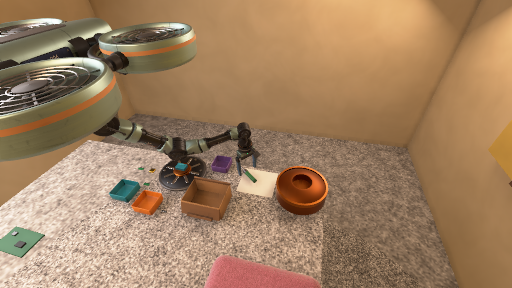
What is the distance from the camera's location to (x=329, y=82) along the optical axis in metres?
2.382

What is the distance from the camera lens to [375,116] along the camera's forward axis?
248.3 centimetres

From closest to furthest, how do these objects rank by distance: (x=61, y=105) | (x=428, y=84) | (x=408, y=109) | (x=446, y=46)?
(x=61, y=105), (x=446, y=46), (x=428, y=84), (x=408, y=109)

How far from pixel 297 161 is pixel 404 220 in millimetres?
1074

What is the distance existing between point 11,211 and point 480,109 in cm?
286.8

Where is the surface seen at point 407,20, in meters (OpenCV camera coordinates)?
(1.246, -1.016, 1.901)

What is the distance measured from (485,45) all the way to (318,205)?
1.696 meters

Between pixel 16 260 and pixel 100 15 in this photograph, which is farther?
pixel 100 15

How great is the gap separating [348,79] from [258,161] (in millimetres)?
1246

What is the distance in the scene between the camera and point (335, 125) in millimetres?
2674

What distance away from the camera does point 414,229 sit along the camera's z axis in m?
1.853

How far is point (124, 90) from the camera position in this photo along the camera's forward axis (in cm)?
313.6

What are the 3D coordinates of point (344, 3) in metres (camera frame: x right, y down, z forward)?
(0.742, -1.179, 1.938)

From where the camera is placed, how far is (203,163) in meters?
1.400

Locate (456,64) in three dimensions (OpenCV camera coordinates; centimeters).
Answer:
(165.6, -65.7, 190.8)

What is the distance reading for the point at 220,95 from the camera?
282.2cm

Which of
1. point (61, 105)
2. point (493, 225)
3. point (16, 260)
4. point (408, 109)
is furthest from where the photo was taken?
point (408, 109)

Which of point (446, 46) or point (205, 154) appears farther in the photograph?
point (205, 154)

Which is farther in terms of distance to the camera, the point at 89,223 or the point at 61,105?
the point at 89,223

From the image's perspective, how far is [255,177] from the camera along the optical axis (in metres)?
1.325

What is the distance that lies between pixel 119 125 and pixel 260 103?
205.9 centimetres

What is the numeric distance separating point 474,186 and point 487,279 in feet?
1.788

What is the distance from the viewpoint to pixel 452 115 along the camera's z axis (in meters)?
1.864
